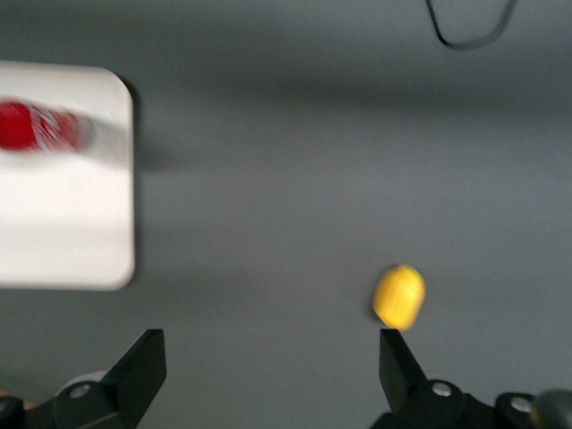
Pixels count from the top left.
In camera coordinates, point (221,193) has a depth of 18.5 inches.
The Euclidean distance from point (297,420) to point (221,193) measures 13.6 inches.
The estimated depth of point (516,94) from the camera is 18.9 inches.
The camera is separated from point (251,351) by 20.0 inches.
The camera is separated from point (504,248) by 20.1 inches.
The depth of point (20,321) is 18.8 inches.
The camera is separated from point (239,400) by 20.4 inches.
